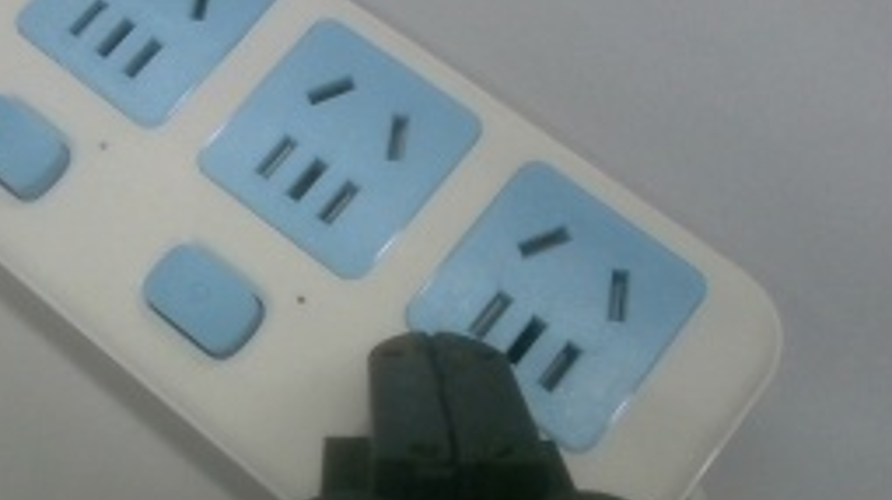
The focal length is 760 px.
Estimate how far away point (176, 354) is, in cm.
11.5
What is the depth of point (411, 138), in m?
0.120
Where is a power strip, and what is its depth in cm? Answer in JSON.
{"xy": [236, 176], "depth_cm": 12.0}
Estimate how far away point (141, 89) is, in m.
0.124
